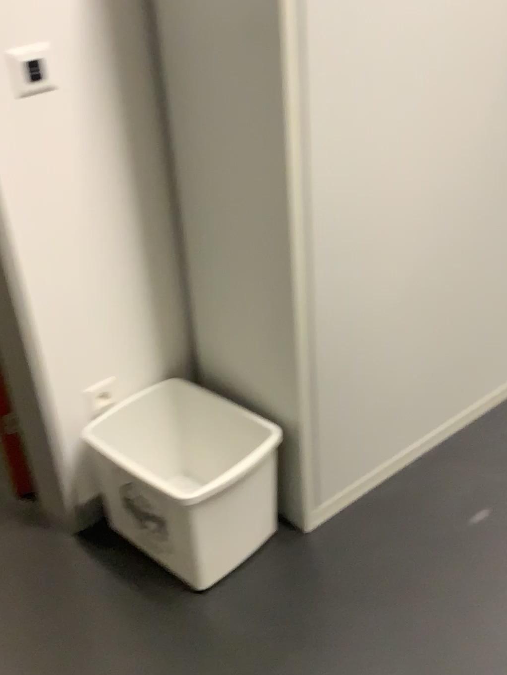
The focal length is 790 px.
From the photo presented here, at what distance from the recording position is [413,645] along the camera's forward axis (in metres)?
1.69

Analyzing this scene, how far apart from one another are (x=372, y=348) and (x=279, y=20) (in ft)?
2.83

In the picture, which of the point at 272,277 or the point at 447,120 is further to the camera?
the point at 447,120

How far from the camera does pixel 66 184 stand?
1.73 meters

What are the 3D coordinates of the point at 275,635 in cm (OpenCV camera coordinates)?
(5, 65, 174)

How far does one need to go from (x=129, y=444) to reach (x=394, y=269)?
0.83m

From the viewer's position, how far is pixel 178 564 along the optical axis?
1822 millimetres

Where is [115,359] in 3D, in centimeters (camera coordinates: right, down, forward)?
(-35, 6, 200)

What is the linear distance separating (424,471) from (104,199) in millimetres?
1130

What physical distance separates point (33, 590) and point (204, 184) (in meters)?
1.05

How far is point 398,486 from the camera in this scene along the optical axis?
2138 millimetres

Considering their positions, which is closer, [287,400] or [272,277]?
[272,277]

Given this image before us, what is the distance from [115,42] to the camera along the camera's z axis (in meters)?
1.70

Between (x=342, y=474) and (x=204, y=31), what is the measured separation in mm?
1156

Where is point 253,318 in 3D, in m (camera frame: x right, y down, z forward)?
(0.00, -0.04, 1.76)

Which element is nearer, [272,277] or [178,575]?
[272,277]

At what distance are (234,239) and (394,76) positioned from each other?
49cm

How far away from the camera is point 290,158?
1530 mm

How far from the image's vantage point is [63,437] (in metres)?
1.96

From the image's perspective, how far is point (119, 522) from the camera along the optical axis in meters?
1.91

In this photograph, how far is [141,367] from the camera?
2074 mm
